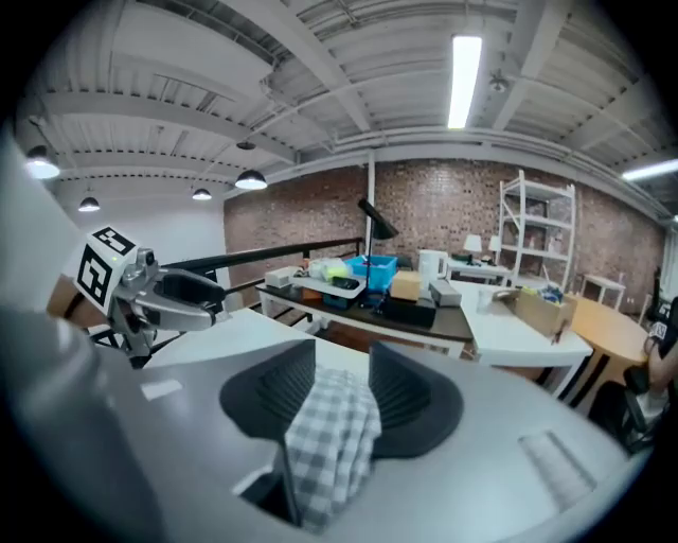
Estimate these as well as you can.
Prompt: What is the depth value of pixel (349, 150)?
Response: Pixel (349, 150) sits about 2.66 metres away.

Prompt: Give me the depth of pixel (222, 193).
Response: Estimated at 5.00 metres.

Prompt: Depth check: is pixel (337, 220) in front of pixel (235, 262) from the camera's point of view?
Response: no

